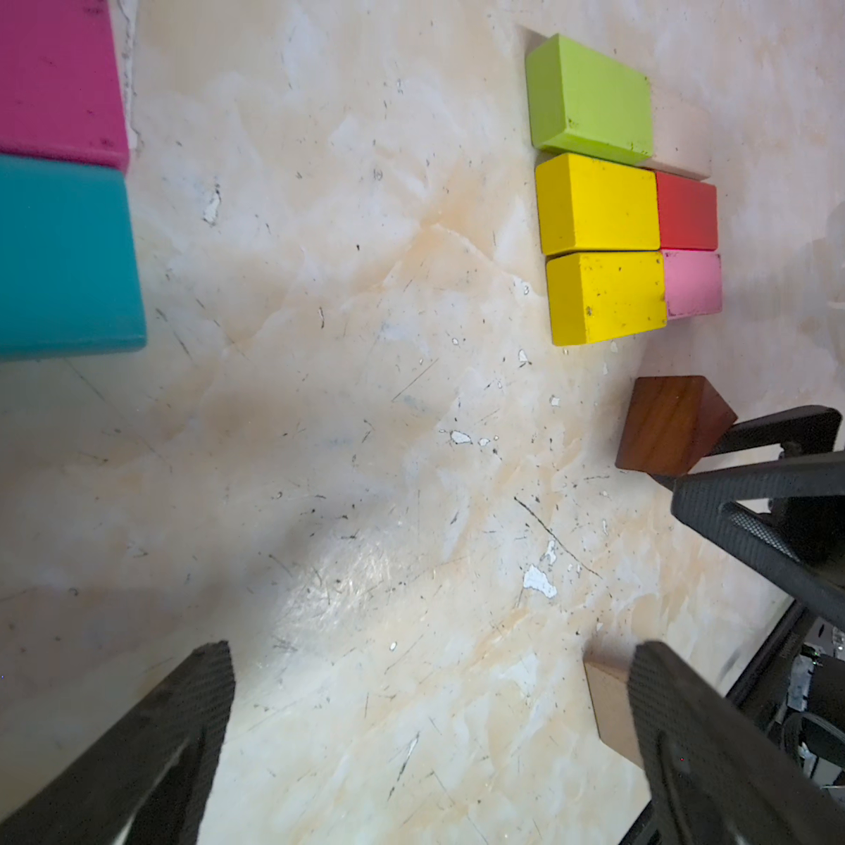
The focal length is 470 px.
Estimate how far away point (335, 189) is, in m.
0.12
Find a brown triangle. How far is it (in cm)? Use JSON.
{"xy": [667, 424], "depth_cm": 19.5}
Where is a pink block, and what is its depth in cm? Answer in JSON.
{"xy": [693, 286], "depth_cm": 22.0}
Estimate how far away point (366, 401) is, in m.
0.13
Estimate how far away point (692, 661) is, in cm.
25.8
